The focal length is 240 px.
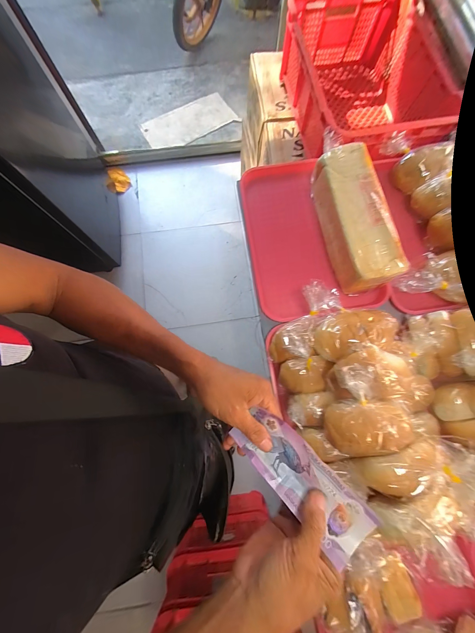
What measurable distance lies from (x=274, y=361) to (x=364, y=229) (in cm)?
33.0

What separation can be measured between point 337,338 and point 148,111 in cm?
235.1

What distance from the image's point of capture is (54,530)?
0.578 ft

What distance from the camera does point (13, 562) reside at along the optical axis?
0.492 ft

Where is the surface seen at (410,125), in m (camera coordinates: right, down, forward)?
(0.442, -0.491, 0.617)

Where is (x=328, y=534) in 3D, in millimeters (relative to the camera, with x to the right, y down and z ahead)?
(91, 219, 241)

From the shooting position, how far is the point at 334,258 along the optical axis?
1.849 ft

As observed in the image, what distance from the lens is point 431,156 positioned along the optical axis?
577mm

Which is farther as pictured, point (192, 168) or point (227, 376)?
point (192, 168)

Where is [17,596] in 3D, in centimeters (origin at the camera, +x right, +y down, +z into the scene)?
(-13.3, 16.9, 14.5)

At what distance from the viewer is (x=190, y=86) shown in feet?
6.212

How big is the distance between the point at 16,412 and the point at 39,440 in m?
0.029

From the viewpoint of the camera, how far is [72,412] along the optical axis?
0.197 meters

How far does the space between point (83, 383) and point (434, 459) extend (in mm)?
479

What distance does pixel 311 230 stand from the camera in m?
0.636

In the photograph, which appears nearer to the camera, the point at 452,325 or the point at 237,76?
the point at 452,325

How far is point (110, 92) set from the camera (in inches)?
65.74

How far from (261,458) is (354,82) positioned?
1207 mm

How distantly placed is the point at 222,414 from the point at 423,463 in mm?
322

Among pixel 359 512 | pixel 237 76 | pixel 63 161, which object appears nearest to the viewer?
pixel 359 512

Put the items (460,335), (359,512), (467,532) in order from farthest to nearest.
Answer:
1. (460,335)
2. (467,532)
3. (359,512)

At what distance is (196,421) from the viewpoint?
14.25 inches
